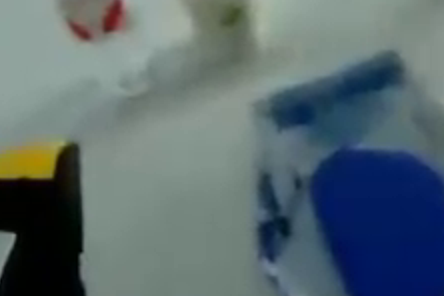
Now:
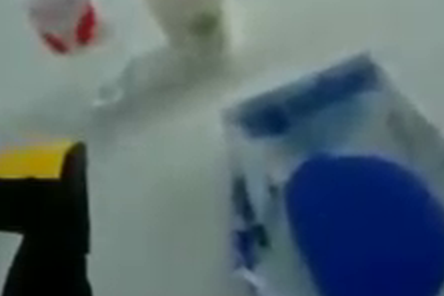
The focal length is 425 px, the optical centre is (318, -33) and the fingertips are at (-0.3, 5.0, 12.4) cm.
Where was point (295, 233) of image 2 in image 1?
[319, 225]
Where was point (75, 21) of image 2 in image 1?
[102, 9]
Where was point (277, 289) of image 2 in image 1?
[298, 281]
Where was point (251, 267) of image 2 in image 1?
[272, 258]
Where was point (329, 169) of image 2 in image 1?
[354, 163]
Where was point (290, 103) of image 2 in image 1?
[317, 97]
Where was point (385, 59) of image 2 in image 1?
[411, 55]
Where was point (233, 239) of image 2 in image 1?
[256, 230]
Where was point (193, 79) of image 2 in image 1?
[220, 70]
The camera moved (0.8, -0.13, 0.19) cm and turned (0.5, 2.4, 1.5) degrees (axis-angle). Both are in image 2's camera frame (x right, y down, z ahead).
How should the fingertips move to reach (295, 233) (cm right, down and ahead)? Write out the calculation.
Match in image 1: (319, 225)
Lens distortion: too large to triangulate
Depth ≈ 18.8 cm
Right of the camera ≈ -1.2 cm
Down from the camera ≈ 13.7 cm
From the fingertips = (right, down, depth) - fingertips = (-1.2, 13.7, 18.8) - (-0.3, 5.0, 12.4) = (-0.9, 8.7, 6.4) cm
If I closed now, would that point be between the fingertips? no
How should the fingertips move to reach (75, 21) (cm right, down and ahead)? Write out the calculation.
Match in image 1: (102, 9)
Lens distortion: too large to triangulate
Depth ≈ 23.6 cm
Right of the camera ≈ -15.5 cm
Down from the camera ≈ 3.4 cm
From the fingertips = (right, down, depth) - fingertips = (-15.5, 3.4, 23.6) - (-0.3, 5.0, 12.4) = (-15.2, -1.6, 11.2) cm
If I closed now, would that point be between the fingertips? no
